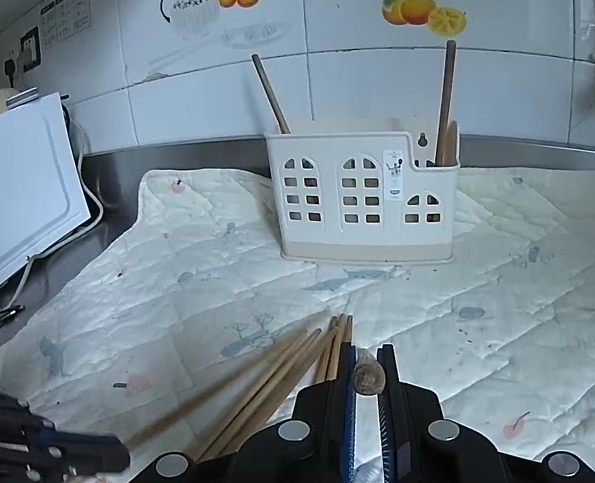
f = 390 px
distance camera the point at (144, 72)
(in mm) 563 mm
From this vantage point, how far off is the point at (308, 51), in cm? 46.2 cm
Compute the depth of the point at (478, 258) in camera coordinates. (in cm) 39.1 cm
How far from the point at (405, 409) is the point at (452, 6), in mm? 447 mm
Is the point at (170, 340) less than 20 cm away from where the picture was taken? nope
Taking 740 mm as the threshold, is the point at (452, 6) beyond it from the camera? nope
